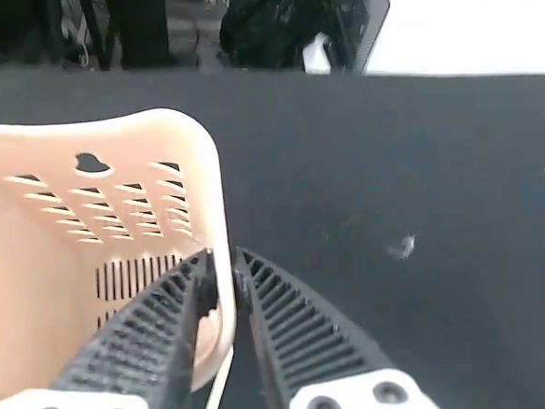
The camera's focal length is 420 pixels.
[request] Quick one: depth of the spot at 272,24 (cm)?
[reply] approx. 85.1 centimeters
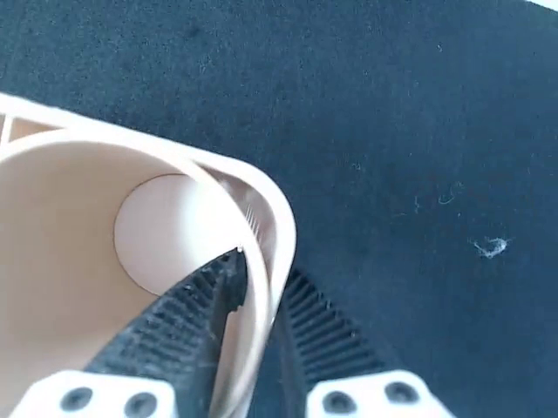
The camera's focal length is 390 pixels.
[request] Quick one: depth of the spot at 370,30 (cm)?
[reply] approx. 25.5 centimeters
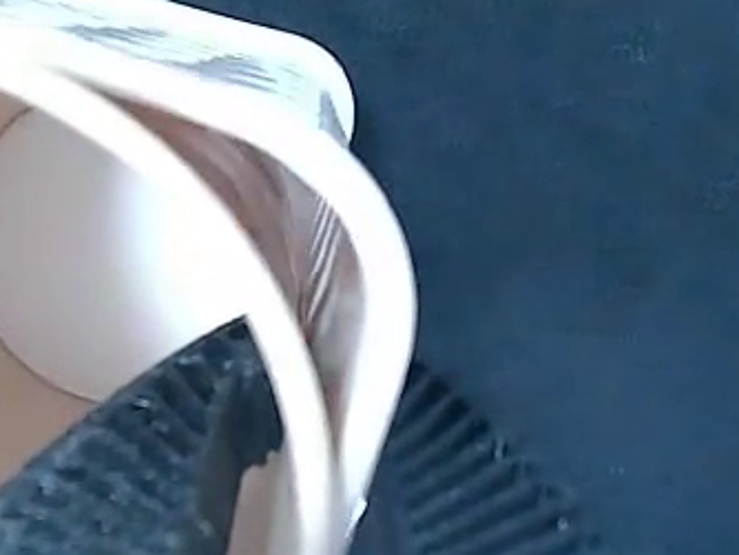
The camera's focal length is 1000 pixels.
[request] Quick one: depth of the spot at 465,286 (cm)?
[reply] approx. 23.9 centimeters
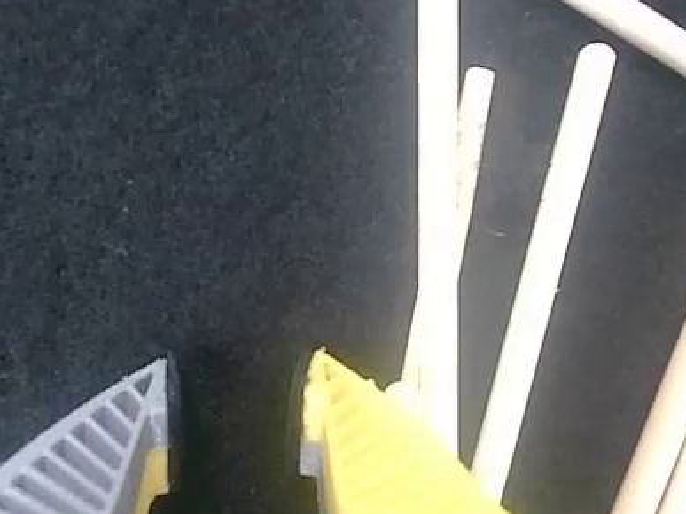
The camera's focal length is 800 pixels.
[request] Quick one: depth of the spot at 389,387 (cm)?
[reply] approx. 12.9 centimeters
